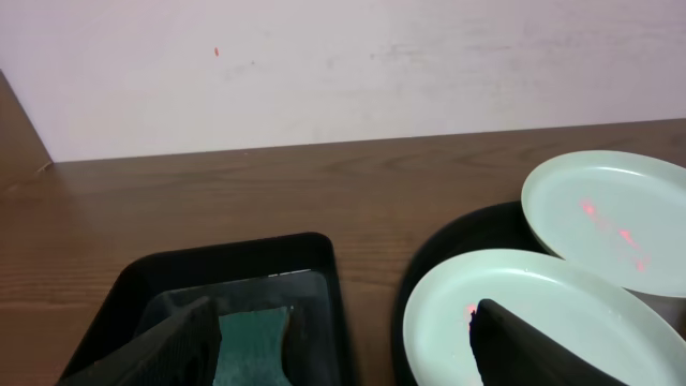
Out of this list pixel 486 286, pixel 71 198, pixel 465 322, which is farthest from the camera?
pixel 71 198

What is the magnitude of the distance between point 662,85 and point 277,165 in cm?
68.0

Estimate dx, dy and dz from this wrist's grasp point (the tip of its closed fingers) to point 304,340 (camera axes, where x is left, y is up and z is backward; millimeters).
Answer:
(32, -86, -186)

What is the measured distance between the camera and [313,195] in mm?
480

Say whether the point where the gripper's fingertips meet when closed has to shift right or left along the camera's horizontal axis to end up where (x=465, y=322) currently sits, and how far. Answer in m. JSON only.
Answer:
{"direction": "right", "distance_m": 0.098}

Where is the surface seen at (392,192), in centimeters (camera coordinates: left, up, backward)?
(-6.4, 0.0, -47.3)

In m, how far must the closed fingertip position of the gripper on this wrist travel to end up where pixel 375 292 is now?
0.24

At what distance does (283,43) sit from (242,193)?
23.9 cm

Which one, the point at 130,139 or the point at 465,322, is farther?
the point at 130,139

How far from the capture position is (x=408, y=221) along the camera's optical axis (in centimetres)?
41.2

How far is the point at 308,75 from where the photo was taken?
561 mm

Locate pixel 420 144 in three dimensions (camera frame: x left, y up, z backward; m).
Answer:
(-0.129, 0.083, -0.599)

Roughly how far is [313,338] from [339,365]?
33 mm

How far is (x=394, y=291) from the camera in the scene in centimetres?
32.2

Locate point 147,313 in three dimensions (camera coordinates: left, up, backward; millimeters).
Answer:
(181, -111, -316)

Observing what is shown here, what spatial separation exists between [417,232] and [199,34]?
43.3 cm

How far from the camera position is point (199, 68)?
0.55 m

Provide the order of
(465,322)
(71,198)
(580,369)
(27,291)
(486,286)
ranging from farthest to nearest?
(71,198) > (27,291) > (486,286) > (465,322) > (580,369)

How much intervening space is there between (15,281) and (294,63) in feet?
1.45

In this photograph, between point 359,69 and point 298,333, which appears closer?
point 298,333

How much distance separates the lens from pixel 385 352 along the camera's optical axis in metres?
0.27

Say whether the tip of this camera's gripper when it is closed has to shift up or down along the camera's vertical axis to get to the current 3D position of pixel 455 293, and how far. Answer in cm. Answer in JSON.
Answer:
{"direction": "down", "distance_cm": 5.3}

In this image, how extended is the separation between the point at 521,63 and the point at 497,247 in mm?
367

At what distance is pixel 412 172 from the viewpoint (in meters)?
0.52

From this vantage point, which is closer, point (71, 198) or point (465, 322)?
point (465, 322)

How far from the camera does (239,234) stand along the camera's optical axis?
415 millimetres

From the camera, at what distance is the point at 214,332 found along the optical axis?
97mm
